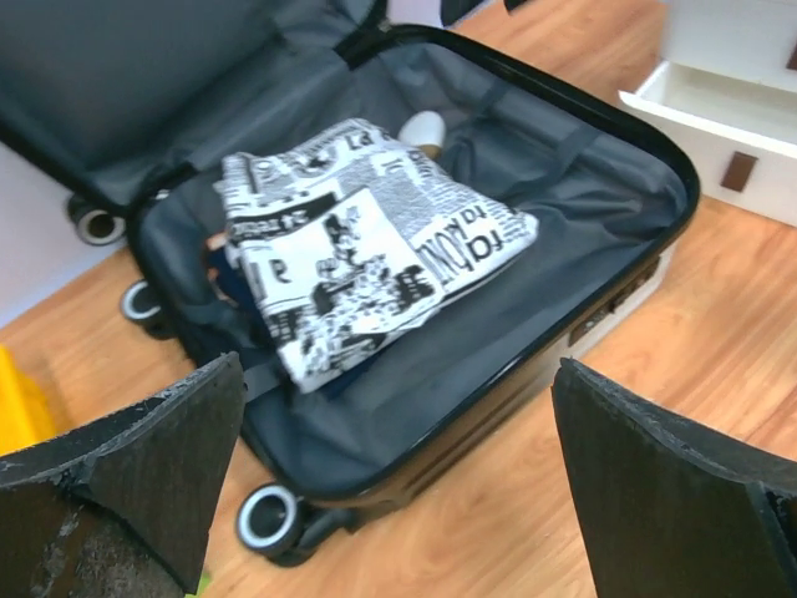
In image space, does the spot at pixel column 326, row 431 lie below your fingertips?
yes
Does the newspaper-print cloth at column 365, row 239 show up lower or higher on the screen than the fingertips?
higher
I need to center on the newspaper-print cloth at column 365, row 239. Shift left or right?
left
